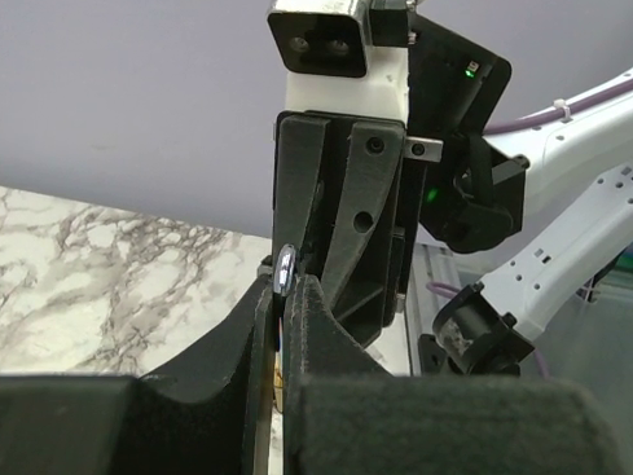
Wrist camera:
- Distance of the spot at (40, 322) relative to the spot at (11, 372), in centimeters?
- About 7.0 centimeters.
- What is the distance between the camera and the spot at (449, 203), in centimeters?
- About 34.8 centimeters.
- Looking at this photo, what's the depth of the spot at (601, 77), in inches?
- About 25.7 inches.
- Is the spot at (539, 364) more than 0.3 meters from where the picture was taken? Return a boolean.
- True
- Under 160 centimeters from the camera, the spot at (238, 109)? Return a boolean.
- True
